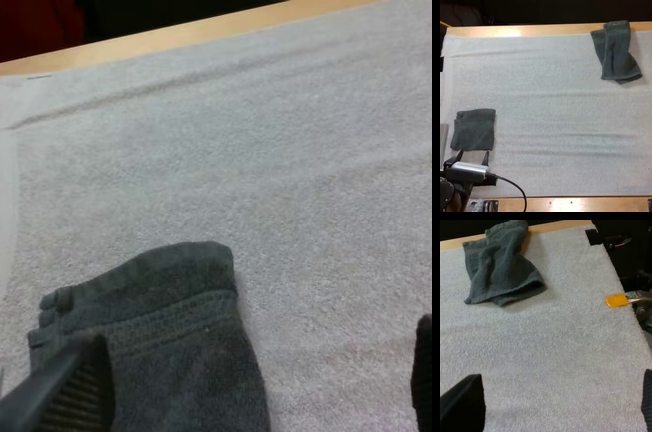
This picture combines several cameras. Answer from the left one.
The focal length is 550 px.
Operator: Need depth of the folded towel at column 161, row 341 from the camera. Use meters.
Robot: The camera is 0.278 m from the folded towel at column 161, row 341.
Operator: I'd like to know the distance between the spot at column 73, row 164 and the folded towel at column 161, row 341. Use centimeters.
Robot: ~17.1 cm
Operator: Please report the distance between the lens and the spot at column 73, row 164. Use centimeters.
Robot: The camera is 39.6 cm from the spot at column 73, row 164.
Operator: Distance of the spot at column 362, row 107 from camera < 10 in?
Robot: no
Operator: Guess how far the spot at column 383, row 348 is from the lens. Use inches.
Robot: 10.5 in or so.
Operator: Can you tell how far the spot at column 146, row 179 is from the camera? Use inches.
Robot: The spot at column 146, row 179 sits about 14.7 in away.
